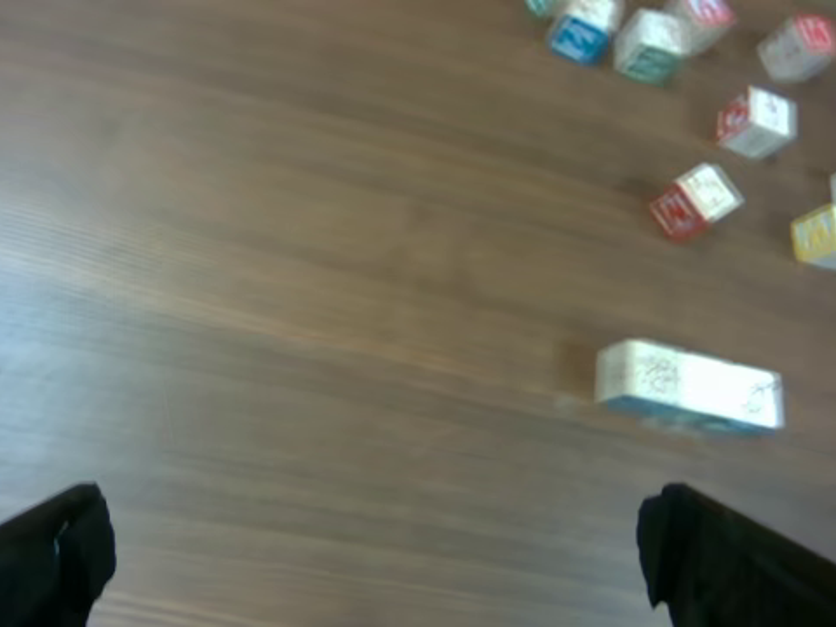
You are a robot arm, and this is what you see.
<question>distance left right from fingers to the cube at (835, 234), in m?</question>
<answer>right: 0.287 m</answer>
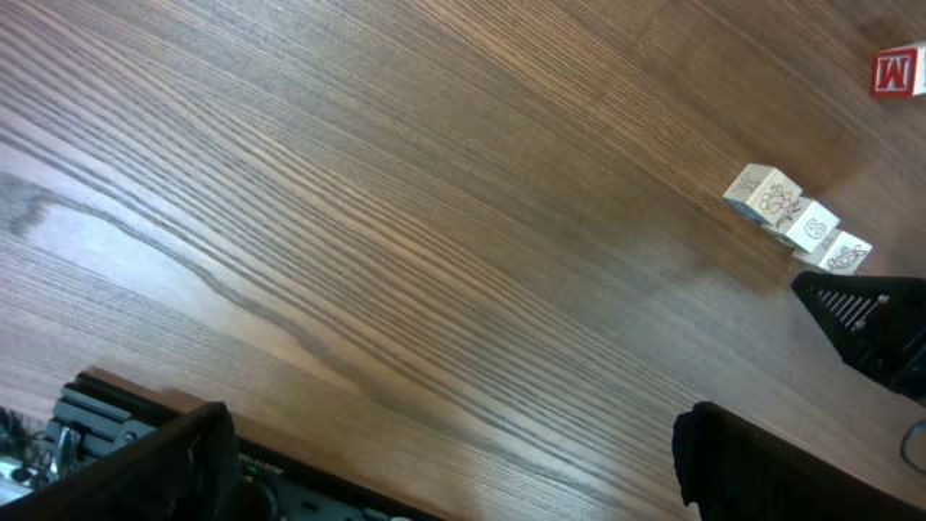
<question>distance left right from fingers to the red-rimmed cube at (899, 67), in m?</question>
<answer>right: 0.295 m</answer>
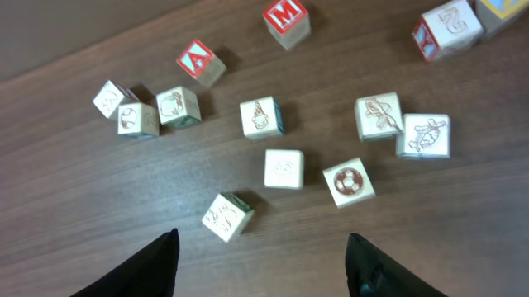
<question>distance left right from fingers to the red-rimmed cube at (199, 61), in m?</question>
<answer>left: 0.060 m</answer>
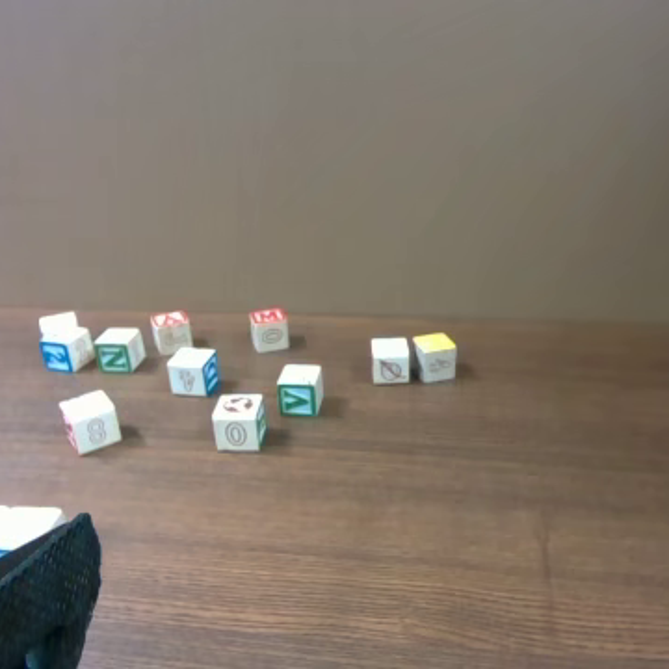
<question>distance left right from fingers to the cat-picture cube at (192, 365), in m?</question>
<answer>left: 0.162 m</answer>
